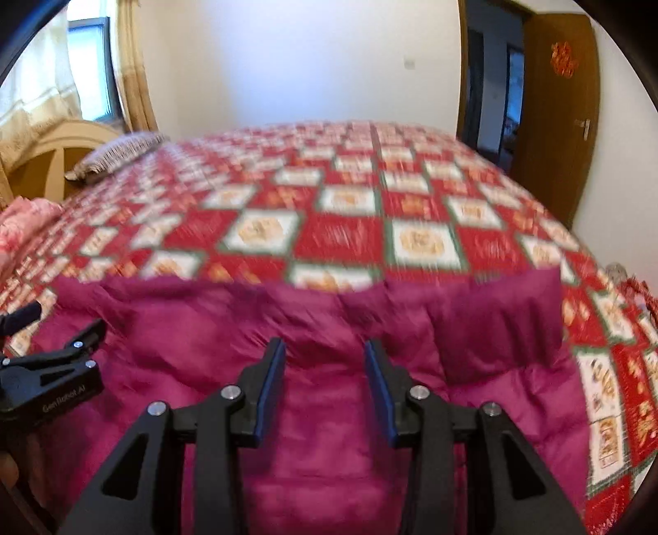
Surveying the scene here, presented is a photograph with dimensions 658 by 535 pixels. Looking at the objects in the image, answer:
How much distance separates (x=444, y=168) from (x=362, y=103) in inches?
62.96

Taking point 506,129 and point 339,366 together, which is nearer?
point 339,366

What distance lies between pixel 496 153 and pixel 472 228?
13.849ft

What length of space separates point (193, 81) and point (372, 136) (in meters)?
1.871

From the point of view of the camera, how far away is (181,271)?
10.05 inches

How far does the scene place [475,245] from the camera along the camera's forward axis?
0.861ft

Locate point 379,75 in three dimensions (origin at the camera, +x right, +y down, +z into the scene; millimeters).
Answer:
(447, -1571, 1416)

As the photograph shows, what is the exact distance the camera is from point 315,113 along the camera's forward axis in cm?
167.7

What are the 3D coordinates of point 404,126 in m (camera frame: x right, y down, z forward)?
(0.350, -0.653, 0.882)

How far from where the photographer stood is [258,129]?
1.023m

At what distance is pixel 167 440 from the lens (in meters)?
0.049

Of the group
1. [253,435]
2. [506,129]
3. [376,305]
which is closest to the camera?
[253,435]

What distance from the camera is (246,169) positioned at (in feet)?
1.634

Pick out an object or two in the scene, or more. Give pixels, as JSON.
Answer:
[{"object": "wooden door", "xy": [554, 103]}]

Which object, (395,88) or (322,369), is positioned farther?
(395,88)

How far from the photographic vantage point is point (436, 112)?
1.554 metres

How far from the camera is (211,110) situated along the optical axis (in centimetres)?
162.8

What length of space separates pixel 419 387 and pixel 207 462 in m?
0.064
